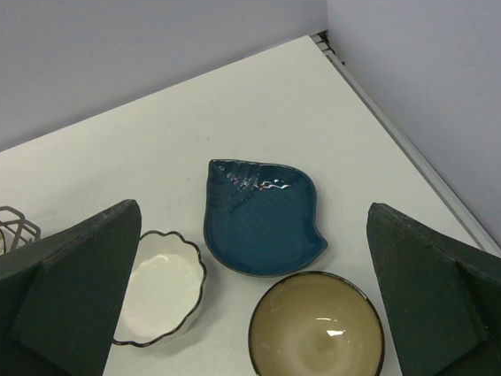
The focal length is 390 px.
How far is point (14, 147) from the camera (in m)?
0.730
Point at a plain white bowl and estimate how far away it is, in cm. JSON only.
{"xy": [167, 276], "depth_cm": 49.8}
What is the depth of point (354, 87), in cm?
67.8
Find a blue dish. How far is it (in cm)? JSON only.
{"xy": [264, 239], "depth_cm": 49.7}
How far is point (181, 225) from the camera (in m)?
0.551
